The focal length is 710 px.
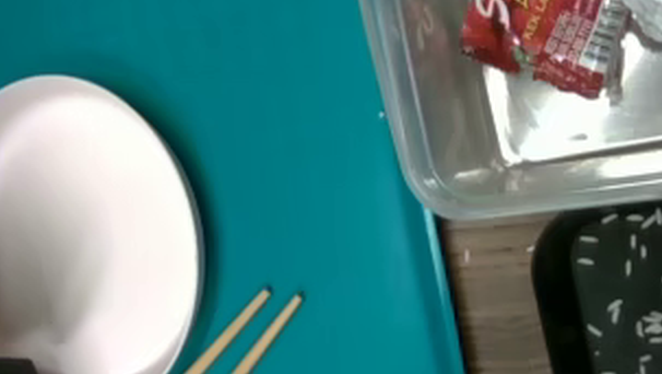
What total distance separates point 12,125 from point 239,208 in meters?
0.154

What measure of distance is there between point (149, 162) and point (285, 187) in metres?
0.080

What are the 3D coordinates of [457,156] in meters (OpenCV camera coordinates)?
(0.051, -0.012, 0.292)

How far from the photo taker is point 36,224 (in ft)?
1.340

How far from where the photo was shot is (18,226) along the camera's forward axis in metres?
0.414

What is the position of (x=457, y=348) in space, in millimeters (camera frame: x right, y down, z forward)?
(55, 70, 308)

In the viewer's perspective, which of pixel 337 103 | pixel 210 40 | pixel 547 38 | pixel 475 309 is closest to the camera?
pixel 547 38

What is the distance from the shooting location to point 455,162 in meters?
0.290

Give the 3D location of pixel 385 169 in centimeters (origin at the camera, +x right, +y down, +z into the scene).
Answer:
(2.5, -0.8, 32.7)

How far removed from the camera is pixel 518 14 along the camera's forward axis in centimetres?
27.8

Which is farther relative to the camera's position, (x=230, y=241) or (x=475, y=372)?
(x=230, y=241)

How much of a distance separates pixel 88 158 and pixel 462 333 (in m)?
0.223

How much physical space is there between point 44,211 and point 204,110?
0.397ft

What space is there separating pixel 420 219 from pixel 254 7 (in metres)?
0.132

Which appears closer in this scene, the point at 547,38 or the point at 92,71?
the point at 547,38

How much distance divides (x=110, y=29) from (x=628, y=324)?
0.966ft

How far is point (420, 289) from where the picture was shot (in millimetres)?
322

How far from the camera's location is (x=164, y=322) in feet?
1.234

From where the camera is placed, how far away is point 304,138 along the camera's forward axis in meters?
0.343

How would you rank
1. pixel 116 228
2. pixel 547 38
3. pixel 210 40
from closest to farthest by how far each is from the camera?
pixel 547 38 → pixel 210 40 → pixel 116 228

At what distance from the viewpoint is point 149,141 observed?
374 mm

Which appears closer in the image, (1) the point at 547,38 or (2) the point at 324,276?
(1) the point at 547,38

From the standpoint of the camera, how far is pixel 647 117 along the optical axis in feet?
0.932
